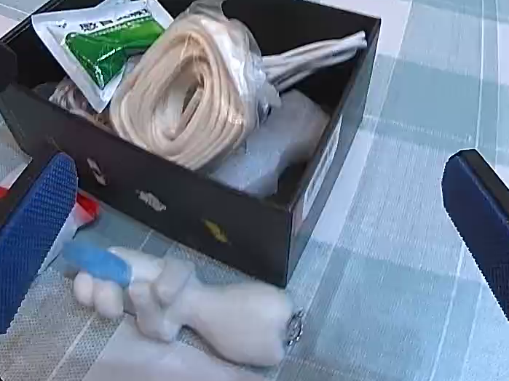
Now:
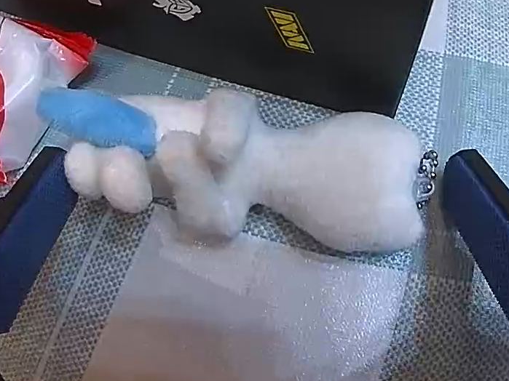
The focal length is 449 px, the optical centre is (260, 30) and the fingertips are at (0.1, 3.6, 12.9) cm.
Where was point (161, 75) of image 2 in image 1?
[141, 233]
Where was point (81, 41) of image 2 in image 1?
[91, 202]
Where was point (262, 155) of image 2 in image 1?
[191, 300]
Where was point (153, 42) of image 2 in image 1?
[137, 212]
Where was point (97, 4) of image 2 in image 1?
[103, 184]
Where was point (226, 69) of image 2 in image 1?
[182, 238]
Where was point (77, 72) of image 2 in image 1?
[85, 222]
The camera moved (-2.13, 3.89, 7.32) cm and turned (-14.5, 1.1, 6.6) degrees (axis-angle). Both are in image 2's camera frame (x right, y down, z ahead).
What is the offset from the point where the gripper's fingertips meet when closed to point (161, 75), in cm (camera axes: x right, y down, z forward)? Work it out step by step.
Same point in image 1: (141, 233)
Lens distortion: too large to triangulate
Depth by eye ≈ 14.8 cm
Right of the camera = (x − centre x) × depth / focal length = (161 − 260) × 14.8 / 449 = -3.3 cm
Down from the camera = (y − centre y) × depth / focal length = (75 − 30) × 14.8 / 449 = 1.5 cm
Offset = (right, down, depth) − fingertips = (-3.3, 1.5, 14.8) − (0.1, 3.6, 12.9) = (-3.4, -2.1, 1.9) cm
If I closed now, would that point be between the fingertips? no
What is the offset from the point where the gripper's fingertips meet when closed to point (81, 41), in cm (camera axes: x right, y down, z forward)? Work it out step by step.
Same point in image 1: (91, 202)
Lens distortion: too large to triangulate
Depth by eye ≈ 13.8 cm
Right of the camera ≈ -5.8 cm
Down from the camera ≈ 0.4 cm
Offset = (right, down, depth) − fingertips = (-5.8, 0.4, 13.8) − (0.1, 3.6, 12.9) = (-5.9, -3.2, 0.9) cm
If I closed now, would that point be between the fingertips? no
